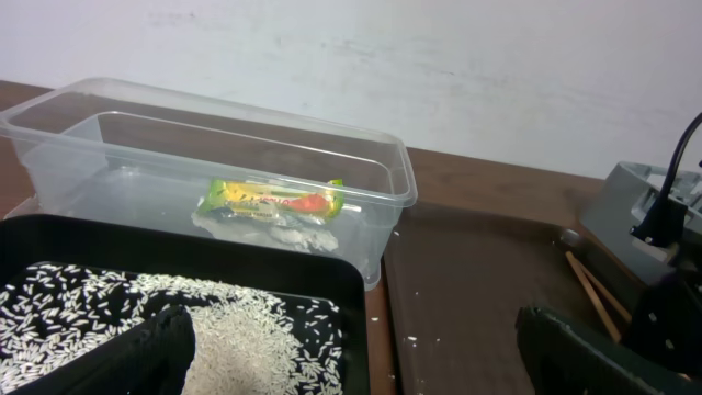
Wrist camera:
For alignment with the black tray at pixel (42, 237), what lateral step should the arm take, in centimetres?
left: 23.8 centimeters
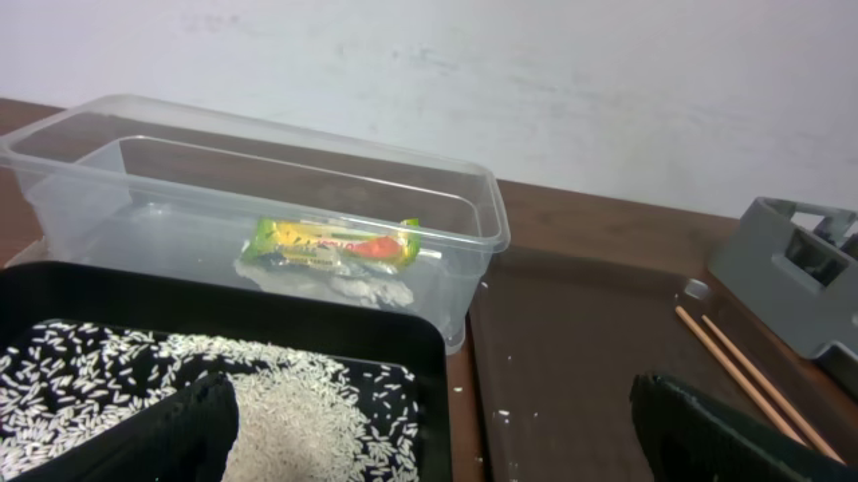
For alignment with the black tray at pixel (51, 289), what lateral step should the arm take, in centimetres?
left: 23.8 centimeters
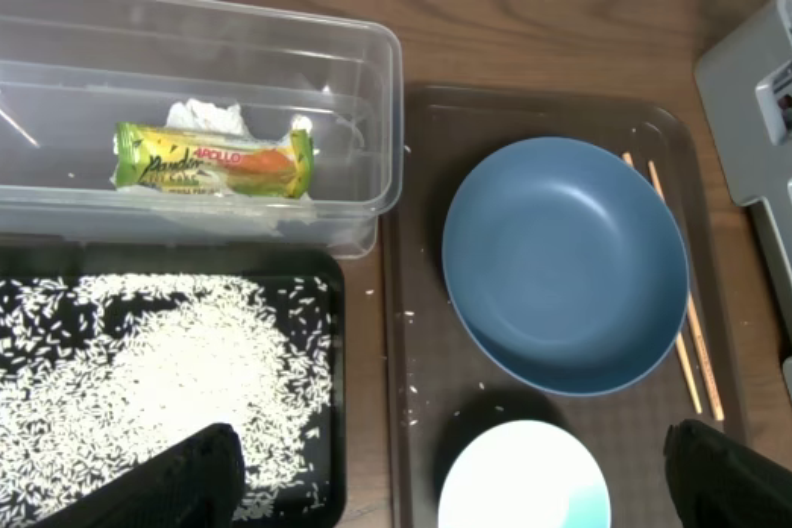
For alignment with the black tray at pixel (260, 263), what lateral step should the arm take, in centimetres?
left: 13.8 centimeters
